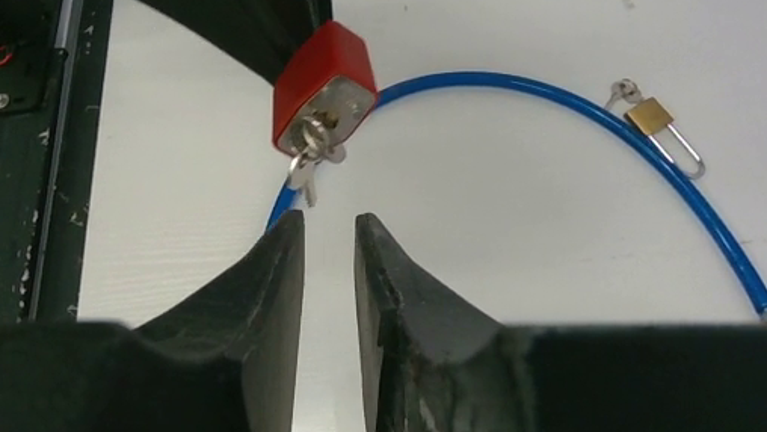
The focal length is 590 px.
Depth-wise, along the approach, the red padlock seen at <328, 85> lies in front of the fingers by 3.8 cm.
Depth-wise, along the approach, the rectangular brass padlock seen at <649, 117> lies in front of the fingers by 25.0 cm.
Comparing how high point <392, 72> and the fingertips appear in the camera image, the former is higher.
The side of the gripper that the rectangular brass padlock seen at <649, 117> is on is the right.
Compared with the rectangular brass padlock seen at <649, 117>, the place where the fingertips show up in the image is lower.
